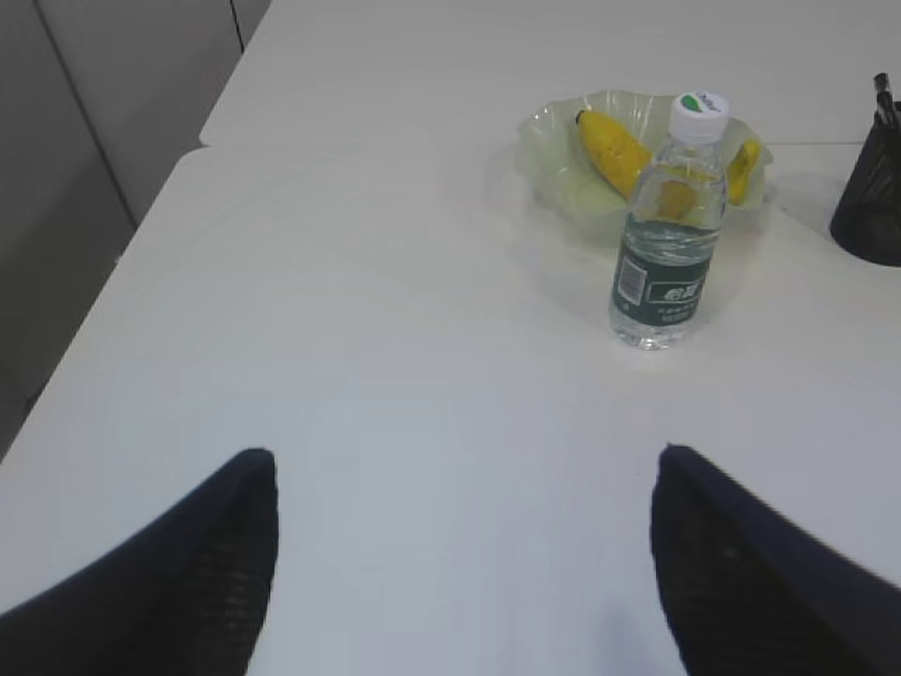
How far does the camera sit from the bottle (cm)? -> 42.3
Is the bottle on the left or right of the gripper as seen in the photo? -> right
